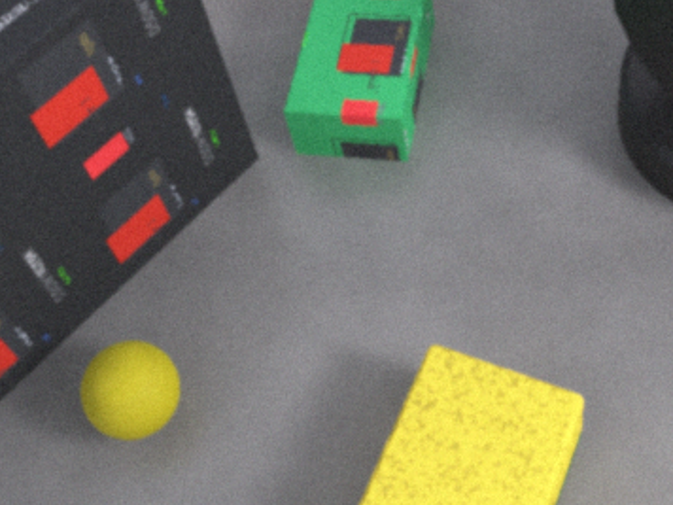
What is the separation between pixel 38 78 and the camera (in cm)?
44.0

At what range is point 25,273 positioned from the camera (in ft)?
1.640

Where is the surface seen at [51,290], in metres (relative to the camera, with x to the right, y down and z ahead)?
(-0.129, 0.017, 0.520)

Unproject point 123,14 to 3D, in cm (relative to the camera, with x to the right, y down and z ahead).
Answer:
(-8.6, -9.6, 45.4)

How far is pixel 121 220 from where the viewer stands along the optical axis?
530 millimetres

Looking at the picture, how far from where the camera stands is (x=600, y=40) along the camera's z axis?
1.944 feet

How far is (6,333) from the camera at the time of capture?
1.686ft

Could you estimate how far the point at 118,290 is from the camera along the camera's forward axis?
55.9 cm

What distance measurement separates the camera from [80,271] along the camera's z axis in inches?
20.79

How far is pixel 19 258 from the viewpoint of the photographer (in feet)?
1.613
